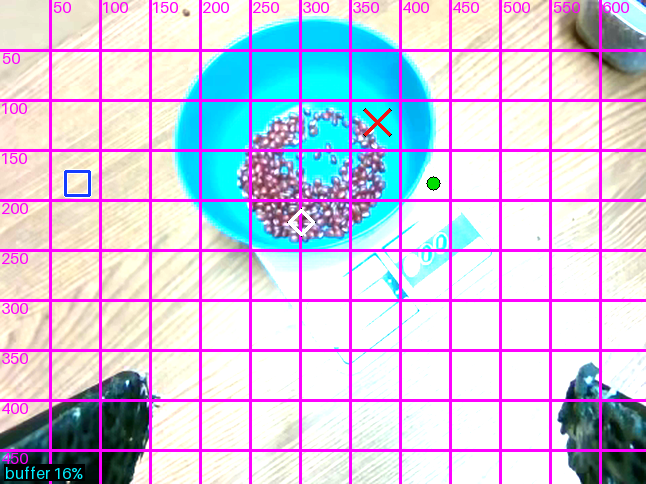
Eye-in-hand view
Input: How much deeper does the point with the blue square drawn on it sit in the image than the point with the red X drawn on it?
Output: 75 millimeters
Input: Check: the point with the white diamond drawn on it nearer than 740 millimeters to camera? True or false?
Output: true
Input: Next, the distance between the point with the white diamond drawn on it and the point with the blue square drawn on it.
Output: 231 millimeters
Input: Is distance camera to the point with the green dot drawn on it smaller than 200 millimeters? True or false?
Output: false
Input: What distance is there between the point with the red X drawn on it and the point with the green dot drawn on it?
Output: 66 millimeters
